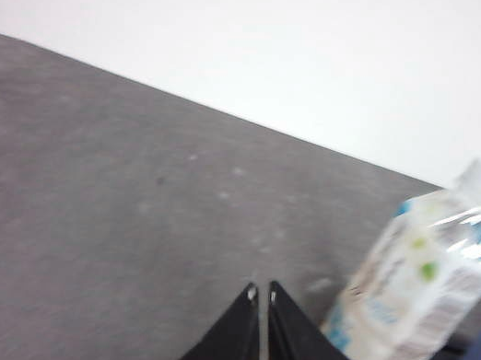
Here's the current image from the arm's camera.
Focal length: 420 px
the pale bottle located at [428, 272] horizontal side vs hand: right
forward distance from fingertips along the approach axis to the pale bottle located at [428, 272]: 9.2 centimetres
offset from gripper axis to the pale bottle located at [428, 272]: right 8.7 centimetres and down 4.7 centimetres
